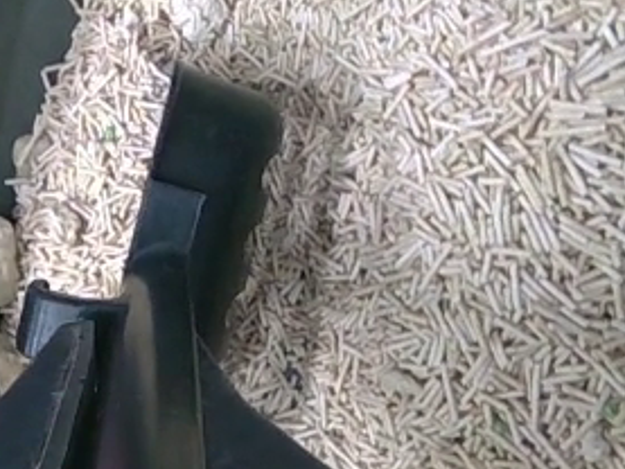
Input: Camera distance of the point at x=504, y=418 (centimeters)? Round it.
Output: Around 20 cm.
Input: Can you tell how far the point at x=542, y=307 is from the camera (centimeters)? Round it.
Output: Around 20 cm.
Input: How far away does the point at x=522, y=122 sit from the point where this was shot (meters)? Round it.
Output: Around 0.21 m.
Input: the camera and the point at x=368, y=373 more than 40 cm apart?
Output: No.
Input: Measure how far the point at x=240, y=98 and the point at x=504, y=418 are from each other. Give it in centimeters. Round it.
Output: Around 9 cm.
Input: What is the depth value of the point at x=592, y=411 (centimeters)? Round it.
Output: Around 19 cm.
